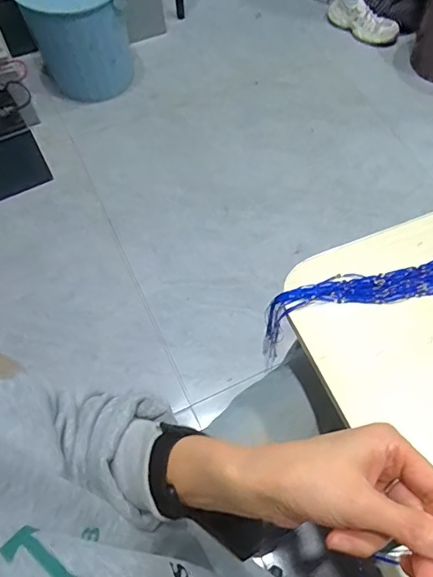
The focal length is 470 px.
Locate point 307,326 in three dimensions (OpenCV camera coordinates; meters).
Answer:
(0.089, 0.037, 0.446)

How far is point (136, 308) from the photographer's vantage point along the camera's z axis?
3.413 ft

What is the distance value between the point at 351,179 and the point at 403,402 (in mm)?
885

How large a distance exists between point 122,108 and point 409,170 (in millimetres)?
779

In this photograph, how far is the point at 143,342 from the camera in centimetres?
100.9

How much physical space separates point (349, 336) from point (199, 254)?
0.684m

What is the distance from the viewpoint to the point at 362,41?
1465 millimetres

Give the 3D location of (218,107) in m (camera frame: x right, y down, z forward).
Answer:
(0.012, -0.487, 1.306)

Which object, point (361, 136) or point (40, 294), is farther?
point (361, 136)

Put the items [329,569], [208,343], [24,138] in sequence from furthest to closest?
[24,138]
[208,343]
[329,569]

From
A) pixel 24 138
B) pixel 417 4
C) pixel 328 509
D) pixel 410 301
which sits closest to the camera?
pixel 328 509

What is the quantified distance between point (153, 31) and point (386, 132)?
74.3 cm

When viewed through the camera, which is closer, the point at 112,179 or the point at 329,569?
the point at 329,569

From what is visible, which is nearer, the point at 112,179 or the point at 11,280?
the point at 11,280

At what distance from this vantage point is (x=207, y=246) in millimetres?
1102

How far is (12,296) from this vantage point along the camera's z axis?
1.064 metres

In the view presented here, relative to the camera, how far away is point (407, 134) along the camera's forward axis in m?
1.259

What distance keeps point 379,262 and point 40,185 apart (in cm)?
95.3

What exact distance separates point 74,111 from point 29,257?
0.460m

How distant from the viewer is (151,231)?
112.9 cm

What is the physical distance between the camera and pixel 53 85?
4.956 feet

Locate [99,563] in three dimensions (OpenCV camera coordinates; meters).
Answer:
(-0.062, 0.148, 0.249)

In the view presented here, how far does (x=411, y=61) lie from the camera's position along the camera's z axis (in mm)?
1406
